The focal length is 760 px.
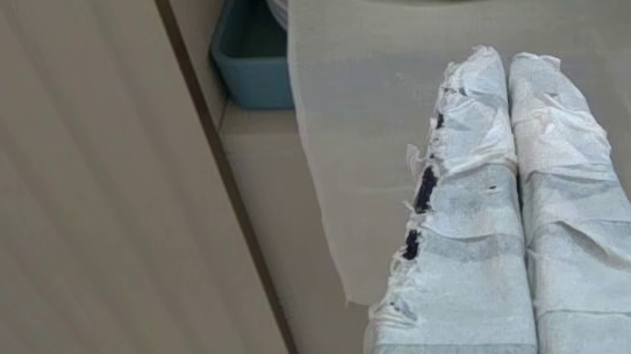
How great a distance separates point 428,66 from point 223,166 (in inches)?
5.56

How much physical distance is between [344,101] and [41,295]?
0.30 m

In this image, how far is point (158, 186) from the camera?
0.48 m

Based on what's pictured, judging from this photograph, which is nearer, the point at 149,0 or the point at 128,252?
the point at 149,0

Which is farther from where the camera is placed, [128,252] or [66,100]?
[128,252]

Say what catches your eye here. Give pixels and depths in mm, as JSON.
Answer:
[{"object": "blue tray", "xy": [249, 58], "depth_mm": 471}]

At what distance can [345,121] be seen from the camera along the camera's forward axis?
0.45m

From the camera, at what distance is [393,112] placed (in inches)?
17.59

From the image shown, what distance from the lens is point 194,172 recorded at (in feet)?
1.55

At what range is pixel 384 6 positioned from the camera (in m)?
0.42

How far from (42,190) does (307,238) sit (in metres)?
0.17

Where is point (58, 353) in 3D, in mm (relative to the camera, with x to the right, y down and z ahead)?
(-205, 143, 674)

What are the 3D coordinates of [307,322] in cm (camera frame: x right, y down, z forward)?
(-0.3, 11.7, 63.5)

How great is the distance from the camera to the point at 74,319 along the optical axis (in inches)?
24.65

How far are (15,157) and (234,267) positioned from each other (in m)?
0.16

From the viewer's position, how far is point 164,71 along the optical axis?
16.10 inches

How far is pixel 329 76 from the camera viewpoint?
1.433 ft
